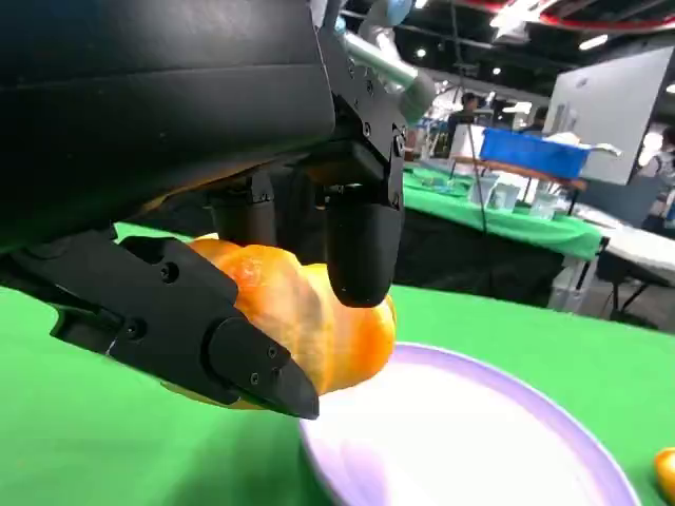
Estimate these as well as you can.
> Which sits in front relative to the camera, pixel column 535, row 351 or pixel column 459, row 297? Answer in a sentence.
It's pixel column 535, row 351.
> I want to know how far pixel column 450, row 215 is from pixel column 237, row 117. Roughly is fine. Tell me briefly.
~0.86 m
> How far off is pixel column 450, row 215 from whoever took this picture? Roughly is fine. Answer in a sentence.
It's roughly 0.89 m from the lens.
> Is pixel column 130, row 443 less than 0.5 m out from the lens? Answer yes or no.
Yes.
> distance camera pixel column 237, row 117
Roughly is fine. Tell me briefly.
Maybe 0.07 m.
